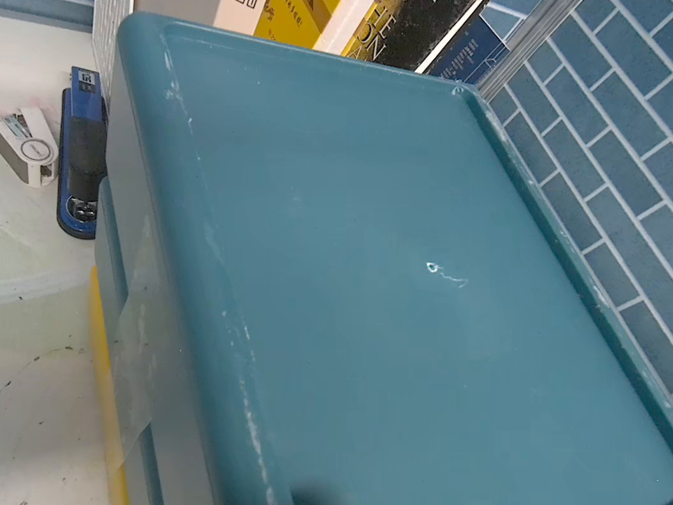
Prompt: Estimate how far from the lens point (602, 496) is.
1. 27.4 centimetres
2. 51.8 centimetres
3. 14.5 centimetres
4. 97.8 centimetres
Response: 3

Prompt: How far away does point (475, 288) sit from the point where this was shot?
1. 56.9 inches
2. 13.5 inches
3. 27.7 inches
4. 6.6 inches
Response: 4

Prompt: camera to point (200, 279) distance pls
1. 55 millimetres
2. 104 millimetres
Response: 2

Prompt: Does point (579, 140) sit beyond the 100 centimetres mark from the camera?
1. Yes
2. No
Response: 2

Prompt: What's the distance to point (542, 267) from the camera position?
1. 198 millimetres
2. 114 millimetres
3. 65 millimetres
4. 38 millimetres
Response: 1

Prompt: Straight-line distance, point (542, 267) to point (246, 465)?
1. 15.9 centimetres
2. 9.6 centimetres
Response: 1

